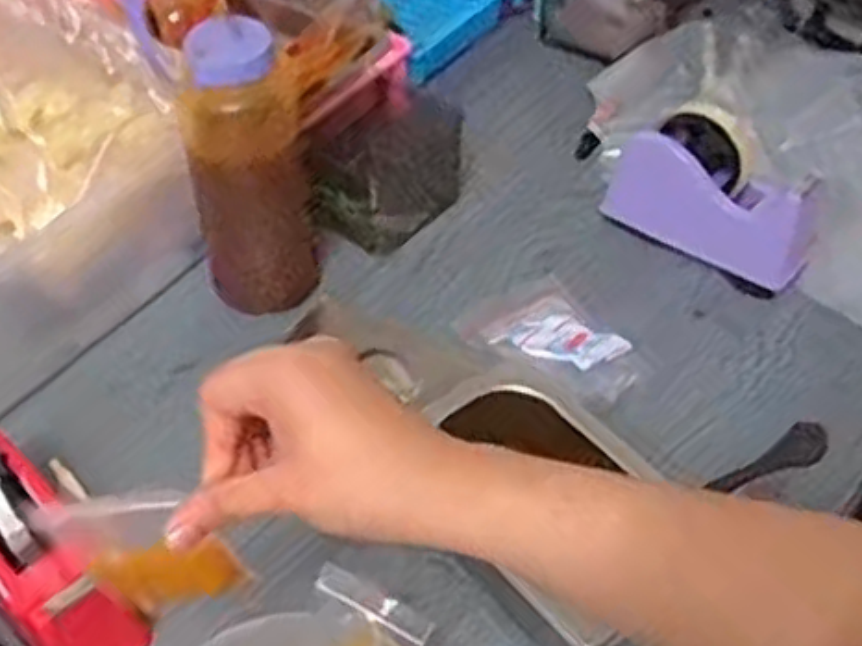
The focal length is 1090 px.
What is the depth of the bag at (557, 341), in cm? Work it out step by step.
Edge pixels: (487, 304), (637, 383)
True size ≈ 12.1 cm
Size in the image = √((637 − 487)² + (383 − 304)²) = 170 px
Distance = focal length × true size ÷ size in the image = 1090 × 12.1 ÷ 170 = 77.6 cm
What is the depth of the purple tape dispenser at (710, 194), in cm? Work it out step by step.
Edge pixels: (619, 150), (810, 240)
True size ≈ 16.3 cm
Size in the image = √((810 − 619)² + (240 − 150)²) = 211 px
Distance = focal length × true size ÷ size in the image = 1090 × 16.3 ÷ 211 = 84.2 cm
